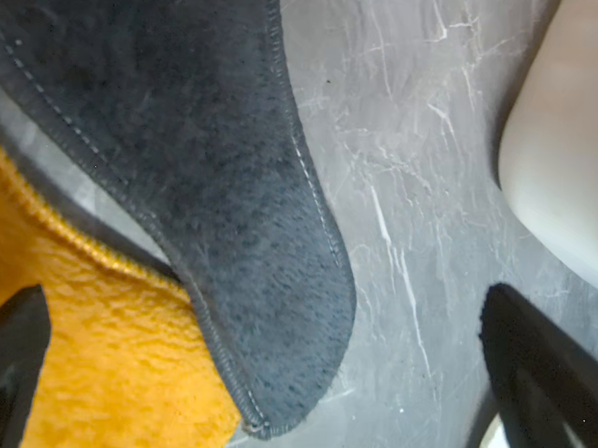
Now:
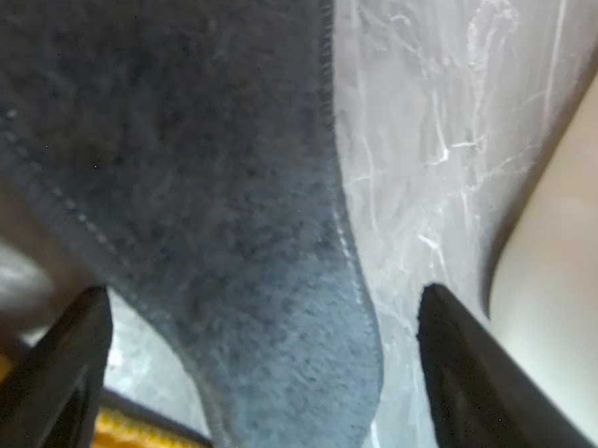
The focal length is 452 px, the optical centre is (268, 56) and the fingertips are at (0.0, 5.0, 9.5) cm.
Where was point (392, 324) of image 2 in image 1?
[412, 182]
